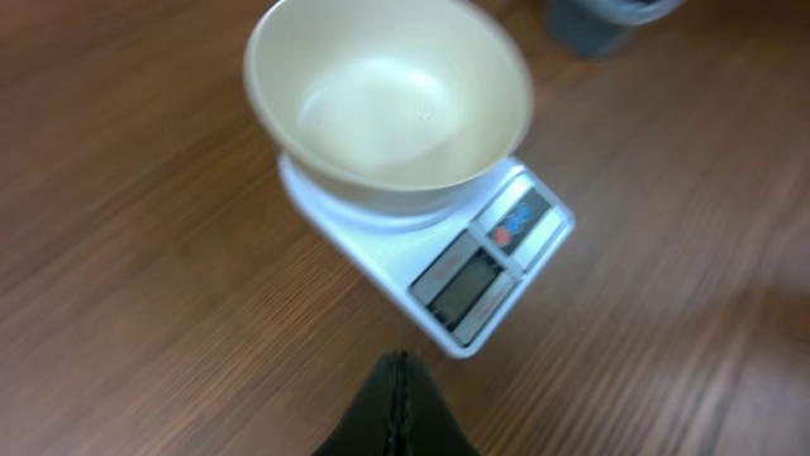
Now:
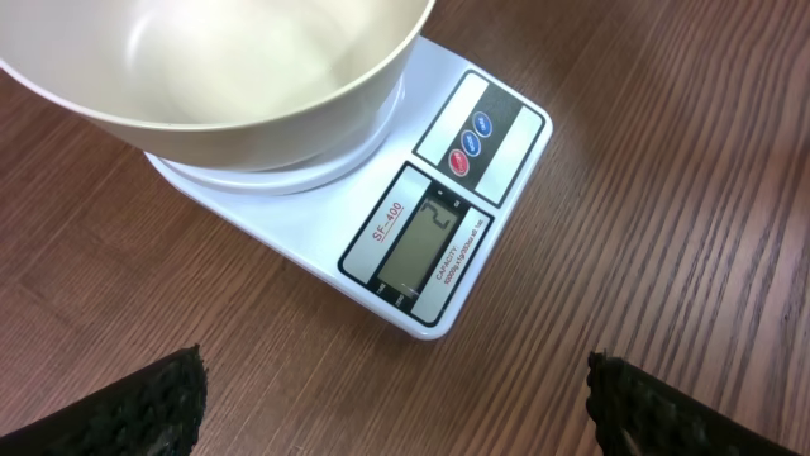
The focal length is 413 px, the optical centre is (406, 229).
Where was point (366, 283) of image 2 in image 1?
[426, 305]
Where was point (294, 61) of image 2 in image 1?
[404, 142]
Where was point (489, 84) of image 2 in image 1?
[533, 184]
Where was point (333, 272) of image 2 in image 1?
[404, 292]
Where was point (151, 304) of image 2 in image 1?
[264, 287]
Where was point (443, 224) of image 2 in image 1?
[483, 278]
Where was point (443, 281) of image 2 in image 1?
[477, 318]
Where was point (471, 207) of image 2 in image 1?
[504, 270]
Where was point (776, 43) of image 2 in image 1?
[746, 200]
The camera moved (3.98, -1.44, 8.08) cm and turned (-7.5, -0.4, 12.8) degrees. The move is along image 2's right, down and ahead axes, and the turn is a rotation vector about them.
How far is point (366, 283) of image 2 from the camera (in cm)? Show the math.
Same point in image 1: (426, 305)
Lens distortion: small
Without the rotation = (426, 305) rotated by (7.5, 0.4, -12.8) degrees = (439, 244)
Disparity in x = 439 - 366 = 73 px
Pixels from centre = 439 - 406 = 33 px
Depth = (focal length * move right - pixels from centre * move ahead) / disparity = (413 * 3.98 - 33 * 8.08) / 73 = (1643.74 - 266.64) / 73 = 1377.1 / 73 = 18.9 cm
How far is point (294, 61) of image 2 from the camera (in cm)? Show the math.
Same point in image 1: (404, 142)
Lens distortion: small
Without the rotation = (404, 142) rotated by (7.5, 0.4, -12.8) degrees = (381, 86)
Disparity in x = 381 - 294 = 87 px
Pixels from centre = 381 - 406 = -25 px
Depth = (focal length * move right - pixels from centre * move ahead) / disparity = (413 * 3.98 - (-25) * 8.08) / 87 = (1643.74 - (-202)) / 87 = 1845.74 / 87 = 21.2 cm
